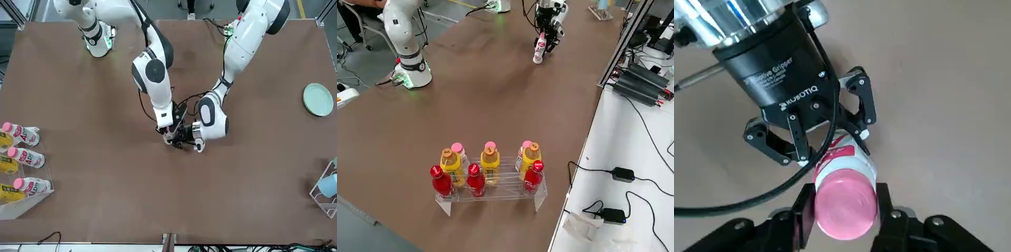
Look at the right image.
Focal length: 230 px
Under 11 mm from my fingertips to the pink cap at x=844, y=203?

No.

